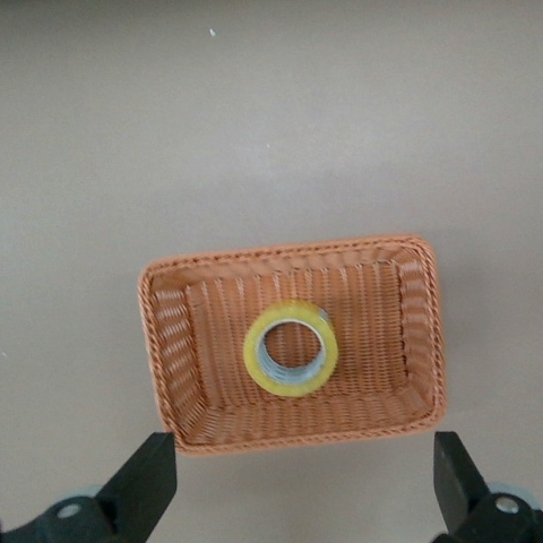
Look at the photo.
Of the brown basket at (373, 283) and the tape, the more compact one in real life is the tape.
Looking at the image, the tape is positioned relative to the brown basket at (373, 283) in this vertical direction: down.
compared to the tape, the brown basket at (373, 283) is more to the right in this shot.
